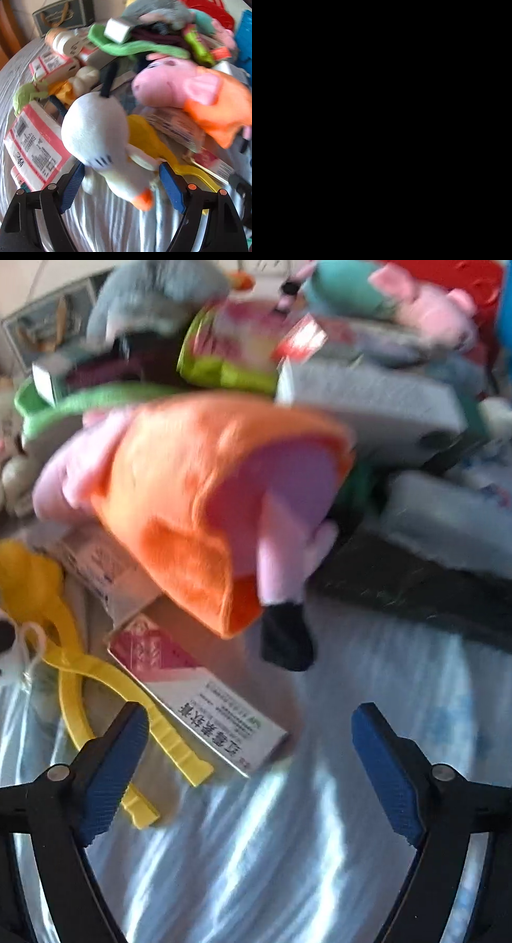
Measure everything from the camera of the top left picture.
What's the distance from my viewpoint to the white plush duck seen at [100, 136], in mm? 88 millimetres
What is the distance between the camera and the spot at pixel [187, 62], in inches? 5.3 inches
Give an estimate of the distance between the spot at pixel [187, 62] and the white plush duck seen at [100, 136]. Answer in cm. 15.1 centimetres
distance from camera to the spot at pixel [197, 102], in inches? 5.0 inches
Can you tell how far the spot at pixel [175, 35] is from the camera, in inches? 5.5 inches
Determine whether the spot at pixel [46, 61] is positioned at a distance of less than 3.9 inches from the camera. No
